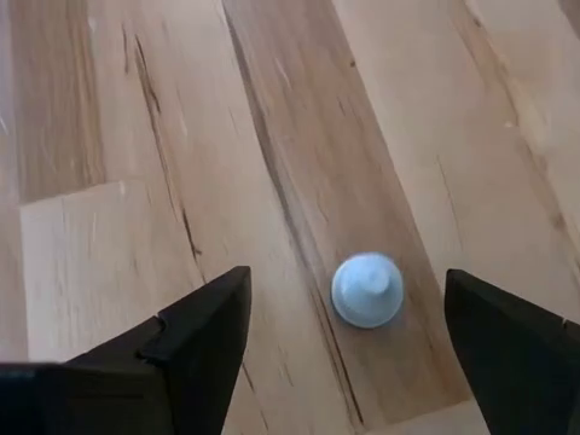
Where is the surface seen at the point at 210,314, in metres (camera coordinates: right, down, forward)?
(-0.016, 0.019, 0.079)

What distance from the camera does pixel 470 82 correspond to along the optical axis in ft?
0.473

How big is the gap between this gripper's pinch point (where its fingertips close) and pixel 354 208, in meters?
0.035

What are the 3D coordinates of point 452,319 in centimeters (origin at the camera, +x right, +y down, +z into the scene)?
(4.1, 2.6, 9.5)

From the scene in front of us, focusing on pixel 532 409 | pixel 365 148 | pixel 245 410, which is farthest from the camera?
pixel 365 148

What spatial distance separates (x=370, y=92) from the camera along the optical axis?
147mm

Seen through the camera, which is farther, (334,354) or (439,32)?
(439,32)

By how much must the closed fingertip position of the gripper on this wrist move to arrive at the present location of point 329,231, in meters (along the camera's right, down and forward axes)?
(-0.005, -0.015, 0.024)

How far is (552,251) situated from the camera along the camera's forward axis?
0.123 m

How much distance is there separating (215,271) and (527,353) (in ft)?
0.310

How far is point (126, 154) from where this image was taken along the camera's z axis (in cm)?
14.9

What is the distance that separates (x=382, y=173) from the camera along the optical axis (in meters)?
0.137

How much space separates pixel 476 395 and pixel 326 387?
0.156ft

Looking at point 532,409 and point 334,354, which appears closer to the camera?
point 532,409

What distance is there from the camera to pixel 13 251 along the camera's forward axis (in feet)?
0.464

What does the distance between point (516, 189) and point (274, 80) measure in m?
0.098

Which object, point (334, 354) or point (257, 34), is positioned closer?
point (334, 354)

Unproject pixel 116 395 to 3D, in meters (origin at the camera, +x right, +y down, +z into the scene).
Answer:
(-0.022, 0.022, 0.050)

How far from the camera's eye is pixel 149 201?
0.466ft

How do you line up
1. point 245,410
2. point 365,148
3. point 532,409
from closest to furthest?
point 532,409
point 245,410
point 365,148

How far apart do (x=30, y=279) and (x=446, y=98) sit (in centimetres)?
16.1

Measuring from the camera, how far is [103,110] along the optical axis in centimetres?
15.5

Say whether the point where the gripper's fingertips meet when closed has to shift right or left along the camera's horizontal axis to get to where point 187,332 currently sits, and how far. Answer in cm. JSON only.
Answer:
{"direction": "left", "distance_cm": 3.7}

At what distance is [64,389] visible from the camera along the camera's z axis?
0.042 meters

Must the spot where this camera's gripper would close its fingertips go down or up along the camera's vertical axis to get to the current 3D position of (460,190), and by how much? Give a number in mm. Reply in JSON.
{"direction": "up", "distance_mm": 29}

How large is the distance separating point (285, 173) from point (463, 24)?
0.095m

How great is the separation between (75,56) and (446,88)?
5.83 inches
